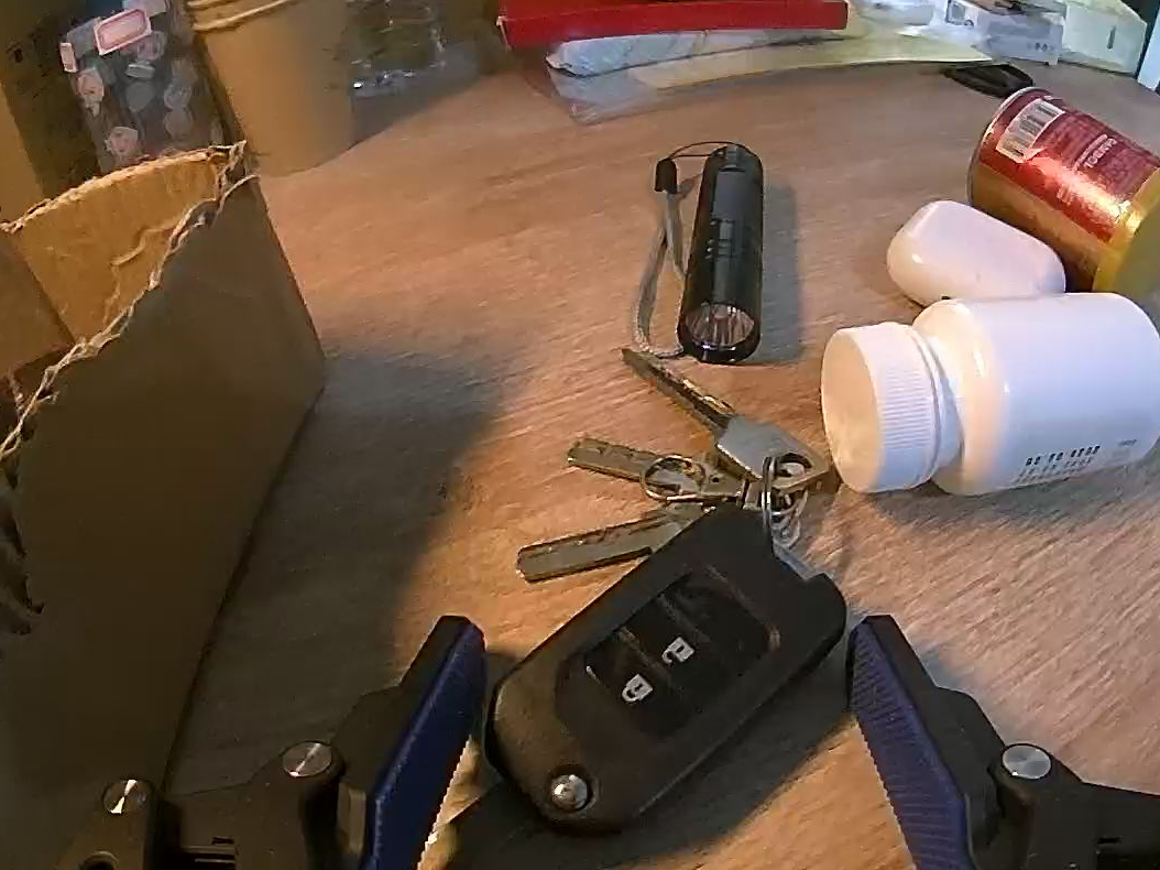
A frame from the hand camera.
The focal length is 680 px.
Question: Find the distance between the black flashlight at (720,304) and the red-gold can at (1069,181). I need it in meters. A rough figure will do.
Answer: 0.12 m

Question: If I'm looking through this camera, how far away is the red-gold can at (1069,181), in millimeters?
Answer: 167 mm

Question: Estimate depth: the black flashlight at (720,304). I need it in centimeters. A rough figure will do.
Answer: 17 cm

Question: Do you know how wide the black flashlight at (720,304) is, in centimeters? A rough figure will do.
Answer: 2 cm

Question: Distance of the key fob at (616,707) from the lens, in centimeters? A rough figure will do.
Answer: 10 cm

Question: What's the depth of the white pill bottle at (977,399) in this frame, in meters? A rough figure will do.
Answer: 0.12 m

